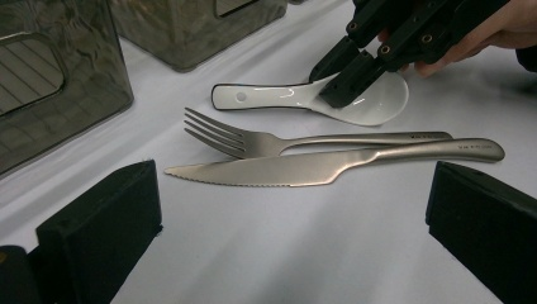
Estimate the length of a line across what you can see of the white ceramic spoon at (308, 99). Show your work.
Physical size ≈ 14.4 cm
Edges: (212, 99), (407, 99)
Size in the image = 407 - 212 = 195 px
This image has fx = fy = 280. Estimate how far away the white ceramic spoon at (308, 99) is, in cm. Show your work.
Distance = focal length · physical size / size in the image = 280 · 14.4 / 195 = 20.7 cm
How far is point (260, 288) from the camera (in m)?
0.127
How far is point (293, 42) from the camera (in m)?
0.259
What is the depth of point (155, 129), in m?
0.173
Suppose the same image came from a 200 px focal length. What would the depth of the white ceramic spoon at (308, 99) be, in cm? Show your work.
Distance = focal length · physical size / size in the image = 200 · 14.4 / 195 = 14.8 cm
